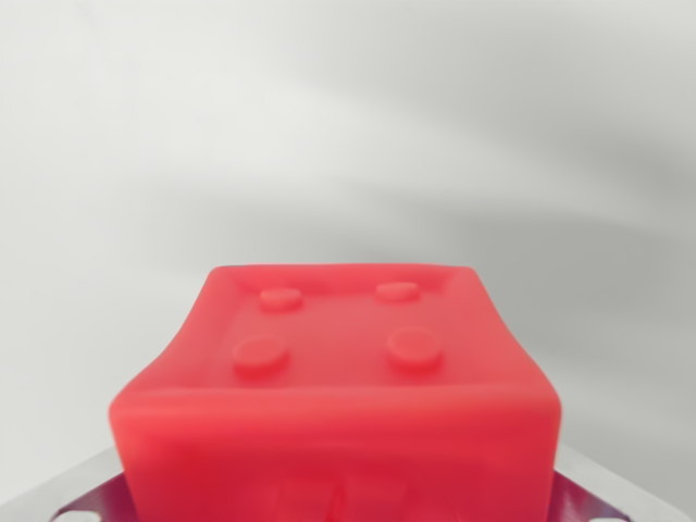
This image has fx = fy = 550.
What distance separates the point at column 596, row 113 from the camera?
Answer: I'd say 214 mm.
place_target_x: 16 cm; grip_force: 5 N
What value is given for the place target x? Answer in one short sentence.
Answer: The place target x is 16 cm.
So how far away from us is the red cube at pixel column 335, row 381 in this picture?
Answer: Around 75 mm.
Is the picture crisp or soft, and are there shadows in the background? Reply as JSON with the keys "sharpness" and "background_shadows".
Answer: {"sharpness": "soft", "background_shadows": true}
Let me check the distance from the point at column 588, row 146 to the red cube at pixel column 335, row 381.
Answer: Roughly 181 mm.
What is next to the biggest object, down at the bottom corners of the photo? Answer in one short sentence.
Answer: Dark purple parts with pale edges are on either side of the red block.
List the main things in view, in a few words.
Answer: red block with round bumps, pale grey background, dark purple parts with pale edges
Which is the more faraway one, the point at column 339, row 193 or the point at column 447, row 506?
Answer: The point at column 339, row 193, it's more distant.
